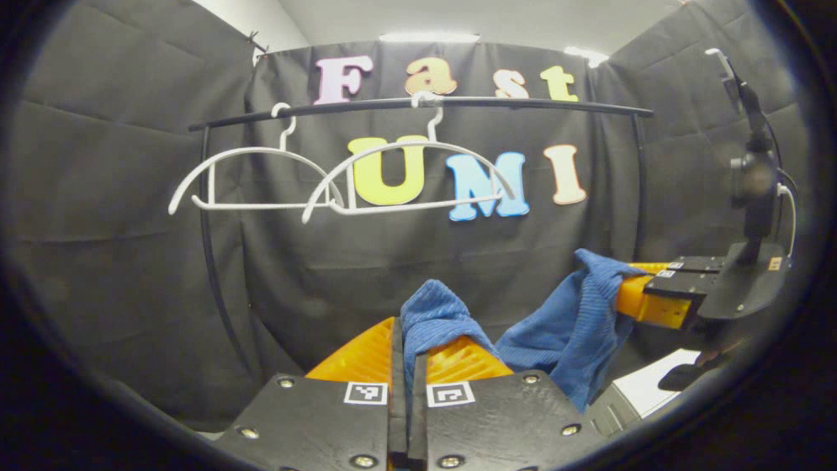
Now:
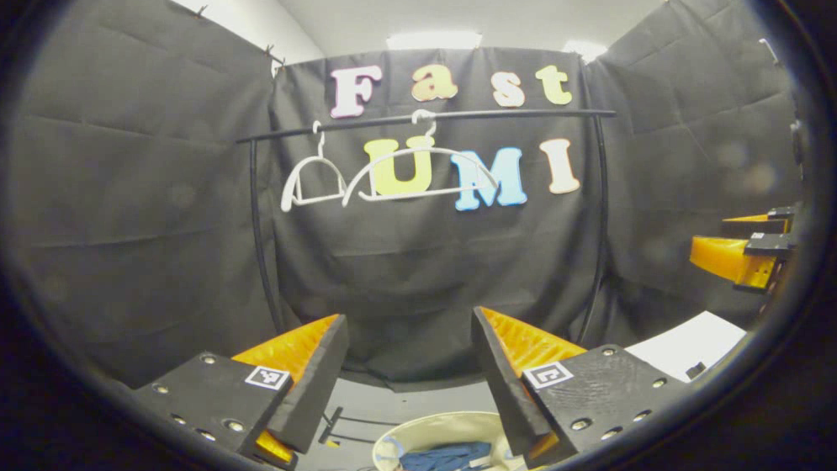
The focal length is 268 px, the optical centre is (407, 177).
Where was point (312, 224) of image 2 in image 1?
[286, 232]
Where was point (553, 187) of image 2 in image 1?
[557, 198]
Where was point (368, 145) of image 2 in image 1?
[352, 144]
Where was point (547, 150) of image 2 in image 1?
[552, 156]
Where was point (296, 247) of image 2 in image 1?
[267, 256]
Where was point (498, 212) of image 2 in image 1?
[497, 224]
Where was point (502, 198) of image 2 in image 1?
[502, 208]
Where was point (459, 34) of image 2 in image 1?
[457, 34]
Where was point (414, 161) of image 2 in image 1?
[404, 161]
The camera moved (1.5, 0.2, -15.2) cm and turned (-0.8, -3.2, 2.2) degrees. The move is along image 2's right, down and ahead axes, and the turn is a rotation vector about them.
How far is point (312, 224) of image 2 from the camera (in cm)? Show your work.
Match in image 1: (286, 232)
Lens distortion: too large to triangulate
Depth by eye: about 107.9 cm
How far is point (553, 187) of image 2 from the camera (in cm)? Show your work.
Match in image 1: (557, 198)
Lens distortion: too large to triangulate
Depth by eye: about 109.4 cm
